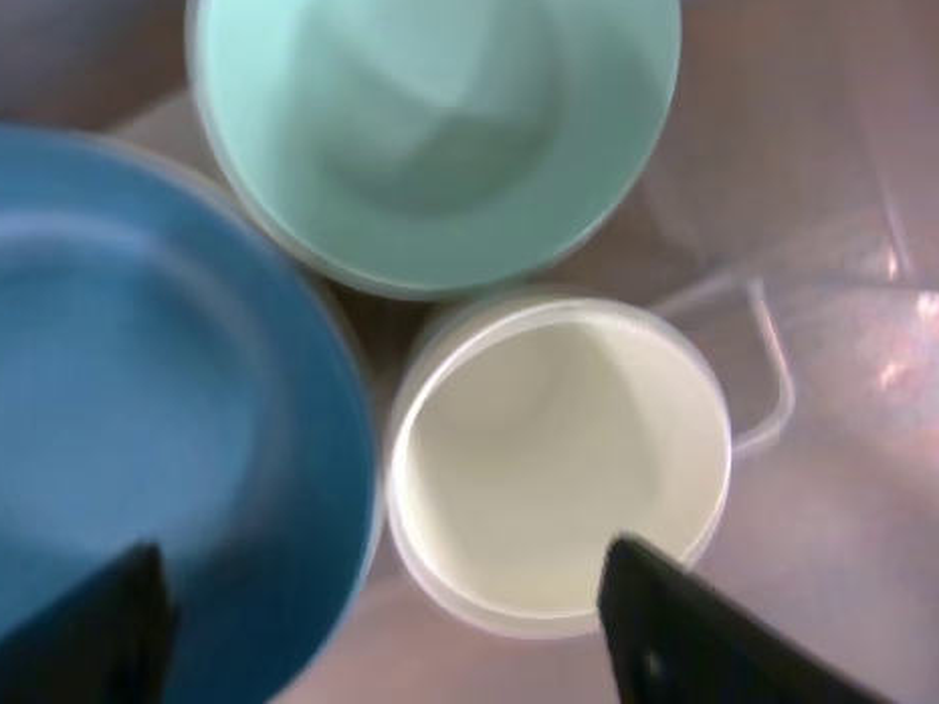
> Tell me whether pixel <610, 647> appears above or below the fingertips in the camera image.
below
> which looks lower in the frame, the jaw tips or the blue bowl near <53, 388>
the jaw tips
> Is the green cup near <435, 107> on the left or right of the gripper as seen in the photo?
right
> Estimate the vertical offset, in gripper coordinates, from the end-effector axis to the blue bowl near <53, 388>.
down 1.7 in
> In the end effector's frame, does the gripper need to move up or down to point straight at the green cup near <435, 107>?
up
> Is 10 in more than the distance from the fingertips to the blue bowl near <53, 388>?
yep
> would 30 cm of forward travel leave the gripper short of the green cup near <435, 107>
nope
